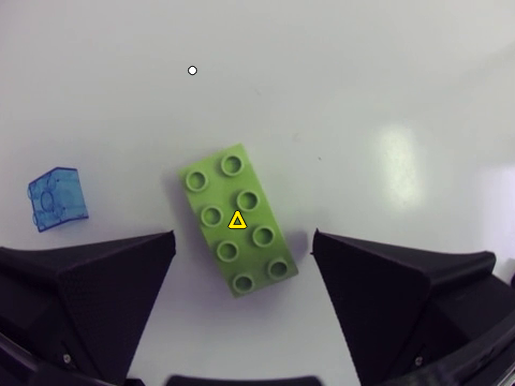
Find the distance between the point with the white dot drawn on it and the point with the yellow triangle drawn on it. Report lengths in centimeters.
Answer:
8.4 cm
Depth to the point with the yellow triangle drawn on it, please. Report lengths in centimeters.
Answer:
10.0 cm
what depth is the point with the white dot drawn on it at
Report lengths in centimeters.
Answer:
11.7 cm
